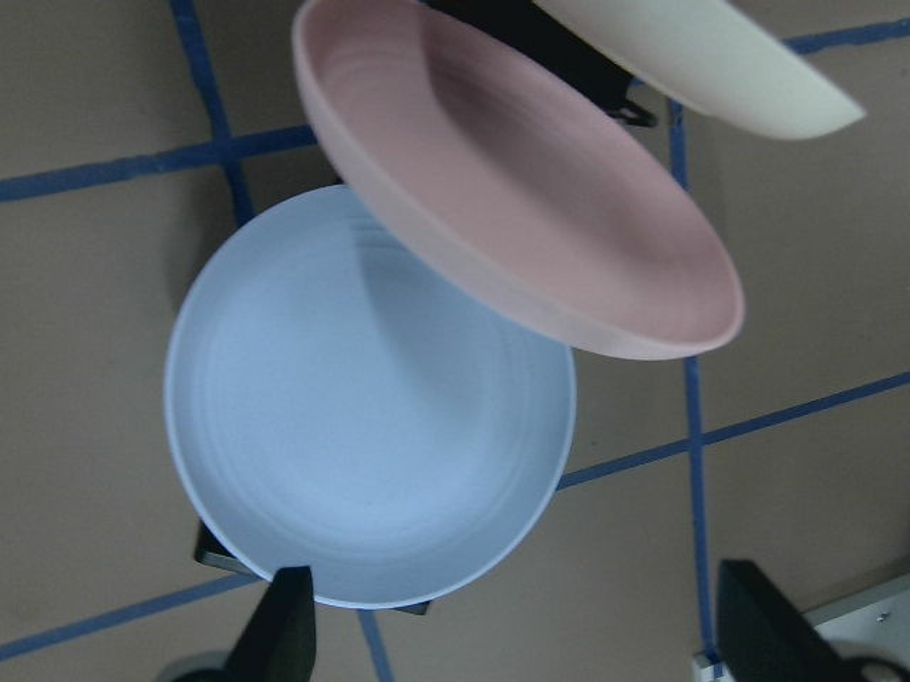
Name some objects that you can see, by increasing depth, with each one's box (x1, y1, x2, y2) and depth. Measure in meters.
white plate: [535, 0, 864, 139], 0.187 m
pink plate: [293, 0, 744, 359], 0.287 m
white plate: [165, 186, 574, 608], 0.343 m

